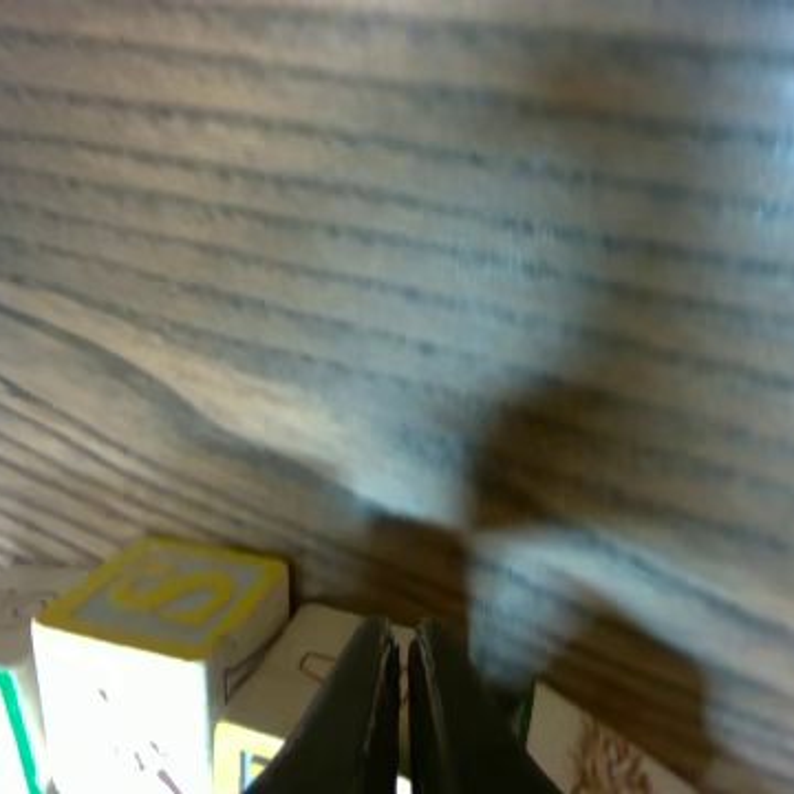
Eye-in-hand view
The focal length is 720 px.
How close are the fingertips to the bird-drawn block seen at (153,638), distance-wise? 3.6 cm
